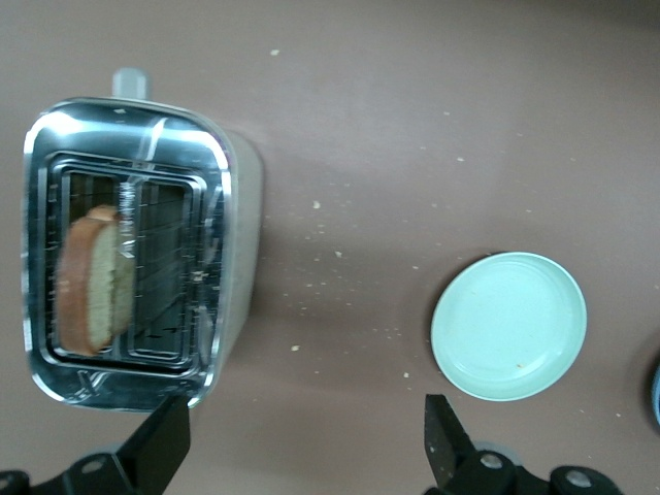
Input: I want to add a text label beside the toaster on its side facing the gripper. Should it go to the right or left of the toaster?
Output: right
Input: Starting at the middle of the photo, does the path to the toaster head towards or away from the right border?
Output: away from
